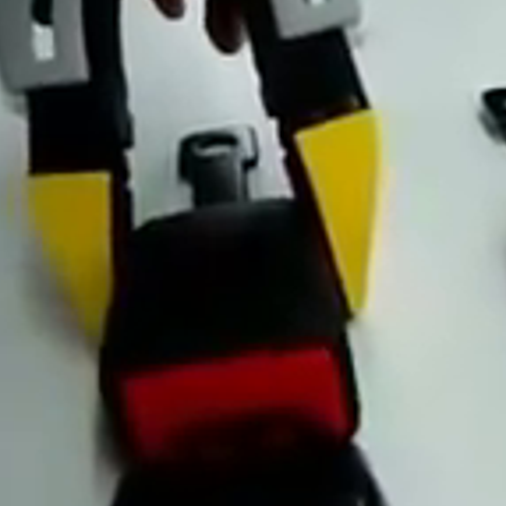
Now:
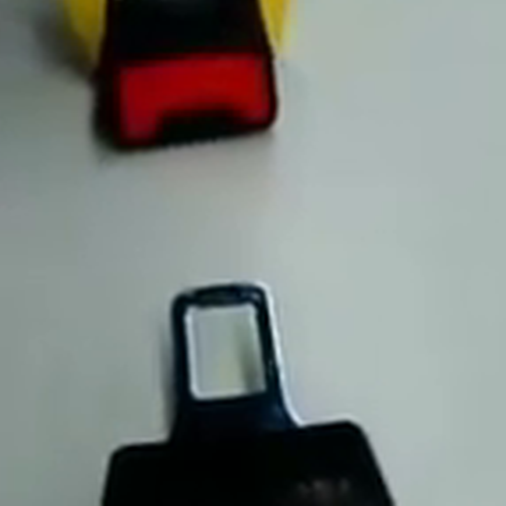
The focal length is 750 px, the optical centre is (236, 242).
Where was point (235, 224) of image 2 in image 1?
out of view
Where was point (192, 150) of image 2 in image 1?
out of view
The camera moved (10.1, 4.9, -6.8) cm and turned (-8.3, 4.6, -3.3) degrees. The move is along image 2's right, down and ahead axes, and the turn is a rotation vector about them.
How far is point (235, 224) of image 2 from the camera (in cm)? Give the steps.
Same point in image 1: out of view, so can't triangulate
Depth ≈ 19.8 cm
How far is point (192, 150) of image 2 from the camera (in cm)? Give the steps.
Same point in image 1: out of view, so can't triangulate
Depth ≈ 22.2 cm
